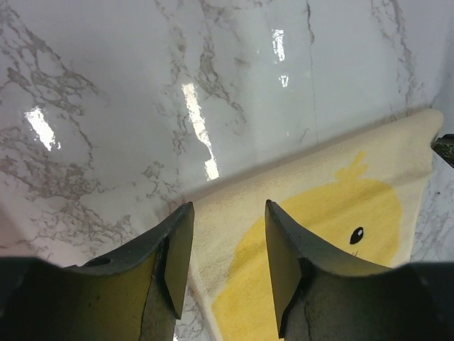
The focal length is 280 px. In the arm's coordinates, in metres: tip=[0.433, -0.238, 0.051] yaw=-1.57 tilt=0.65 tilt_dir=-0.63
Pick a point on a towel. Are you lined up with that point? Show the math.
Towel: at (353, 192)
Spot straight below the gripper: (204, 181)
Error right in the image ~ 0.134 m
Error up in the image ~ -0.033 m
Image right, in the arm's axes = (cos(yaw), sin(yaw)) = (cos(-1.57), sin(-1.57)) = (0.001, -1.000)
Image up, in the arm's axes = (-sin(yaw), cos(yaw)) = (1.000, 0.001)
Move = error right * image right + error up * image up = 0.134 * (0.001, -1.000) + (-0.033) * (1.000, 0.001) = (-0.033, -0.134) m
Goal = tip + move = (0.433, -0.238) + (-0.033, -0.134) = (0.400, -0.372) m
Distance to move = sqrt((-0.033)**2 + (-0.134)**2) = 0.138 m
Lined up (within 0.02 m)? 0.138 >= 0.02, so no
